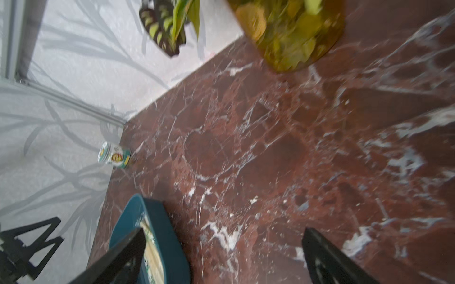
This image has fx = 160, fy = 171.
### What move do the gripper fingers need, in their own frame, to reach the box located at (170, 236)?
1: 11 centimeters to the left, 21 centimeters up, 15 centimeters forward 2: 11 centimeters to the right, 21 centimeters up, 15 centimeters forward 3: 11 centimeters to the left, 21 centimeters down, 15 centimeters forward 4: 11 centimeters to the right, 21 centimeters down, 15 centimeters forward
3

